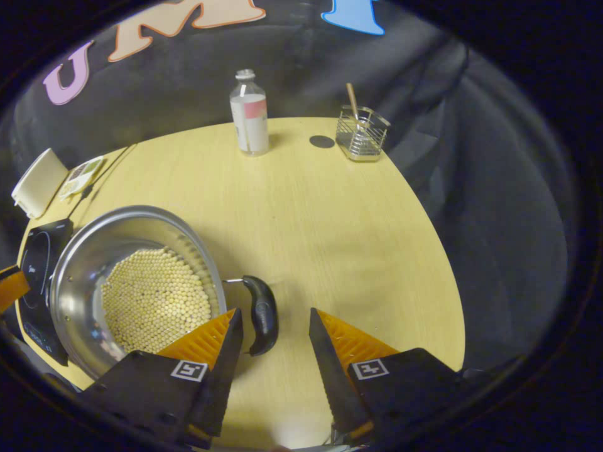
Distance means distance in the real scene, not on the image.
> Find the distance between the point at <185, 91> and the point at <144, 297>. Reply in plain English.
About 20.1 inches, straight-line.
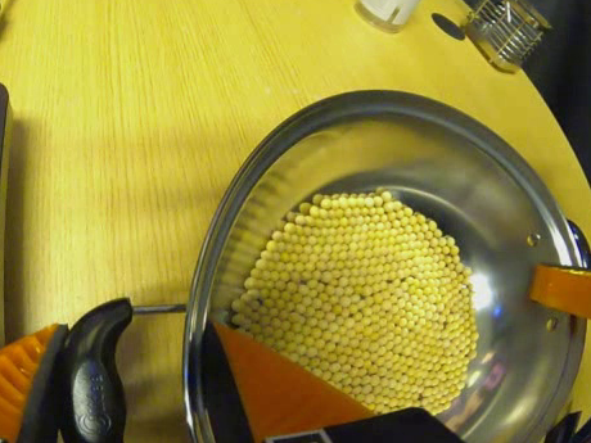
> Find the distance between the point at <153, 320> and the point at <210, 204>. Reply in plain English.
About 3.1 inches, straight-line.
